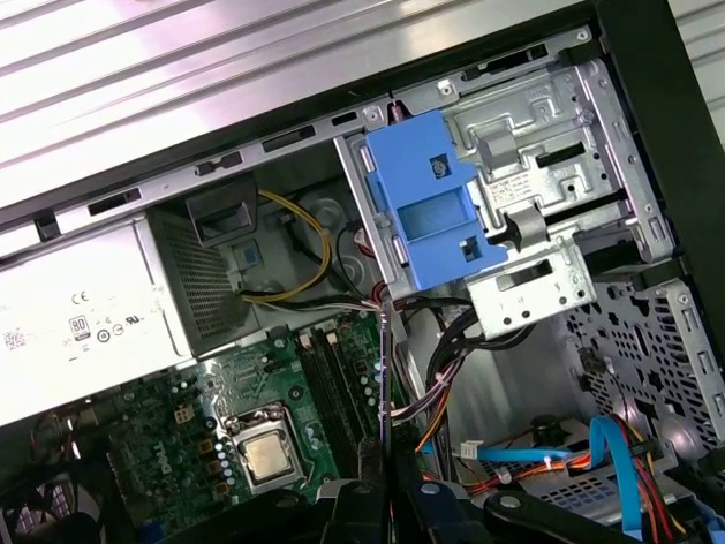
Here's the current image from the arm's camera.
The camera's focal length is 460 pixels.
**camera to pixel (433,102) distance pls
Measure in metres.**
0.23

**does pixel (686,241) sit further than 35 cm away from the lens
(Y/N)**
N.

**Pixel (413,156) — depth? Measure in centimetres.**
22

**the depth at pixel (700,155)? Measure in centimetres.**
22

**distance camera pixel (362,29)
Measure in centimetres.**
22

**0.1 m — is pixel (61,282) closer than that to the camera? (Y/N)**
N.

